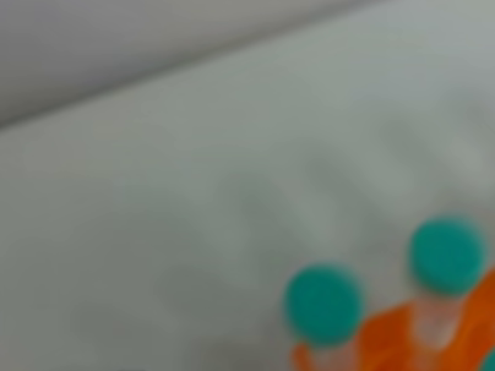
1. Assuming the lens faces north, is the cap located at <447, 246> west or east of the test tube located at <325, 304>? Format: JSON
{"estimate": "east"}
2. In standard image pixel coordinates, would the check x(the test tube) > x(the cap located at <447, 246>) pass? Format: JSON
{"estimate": "no"}
